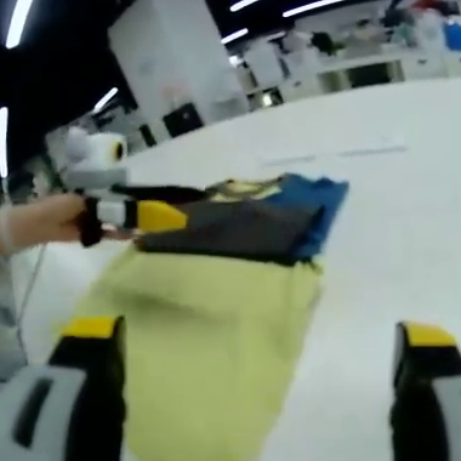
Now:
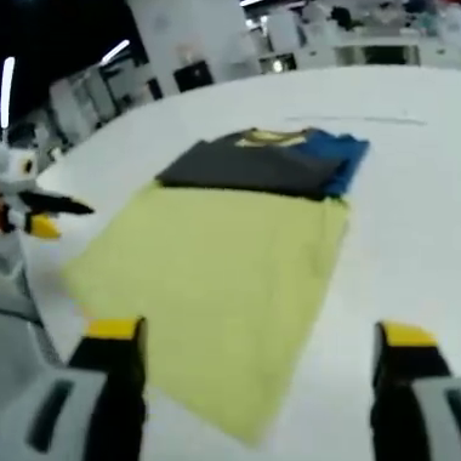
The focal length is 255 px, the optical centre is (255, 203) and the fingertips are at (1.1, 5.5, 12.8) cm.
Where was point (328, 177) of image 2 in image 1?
[301, 233]
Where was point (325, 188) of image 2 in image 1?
[297, 251]
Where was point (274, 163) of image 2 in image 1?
[247, 221]
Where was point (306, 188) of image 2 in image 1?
[277, 251]
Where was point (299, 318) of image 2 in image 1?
[263, 401]
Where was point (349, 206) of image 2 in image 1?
[322, 269]
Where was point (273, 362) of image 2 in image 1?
[245, 429]
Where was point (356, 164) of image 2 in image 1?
[333, 212]
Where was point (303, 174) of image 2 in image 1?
[276, 232]
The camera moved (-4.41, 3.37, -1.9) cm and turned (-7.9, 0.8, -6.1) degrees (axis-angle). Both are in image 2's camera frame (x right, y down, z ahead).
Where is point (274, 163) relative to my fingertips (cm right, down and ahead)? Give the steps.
In image 1: (247, 221)
Lens distortion: small
Without the rotation = (247, 221) rotated by (7.9, -0.8, 6.1) degrees = (243, 185)
Shift in x = 243 - 274 = -31 px
Pixels from centre = 243 - 255 = -12 px
Depth = (focal length × move right - pixels from centre × move ahead) / shift = (255 × (-4.41) - (-12) × (-1.9)) / (-31) = (-1124.55 - 22.8) / (-31) = -1147.35 / (-31) = 37.0 cm
Right of the camera = (x - centre x) × depth / focal length = (274 - 255) × 37.0 / 255 = 2.8 cm
Down from the camera = (y - centre y) × depth / focal length = (163 - 203) × 37.0 / 255 = -5.8 cm
From the fingertips = (right, down, depth) - fingertips = (2.8, -5.8, 37.0) - (1.1, 5.5, 12.8) = (1.7, -11.3, 24.2) cm
Would closing now pinch that exact spot? no
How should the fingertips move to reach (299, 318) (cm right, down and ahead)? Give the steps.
In image 1: (263, 401)
Lens distortion: too large to triangulate
Depth by eye ≈ 17.9 cm
Right of the camera ≈ 3.3 cm
Down from the camera ≈ 8.8 cm
From the fingertips = (right, down, depth) - fingertips = (3.3, 8.8, 17.9) - (1.1, 5.5, 12.8) = (2.2, 3.3, 5.1) cm
Would closing now pinch that exact spot? no
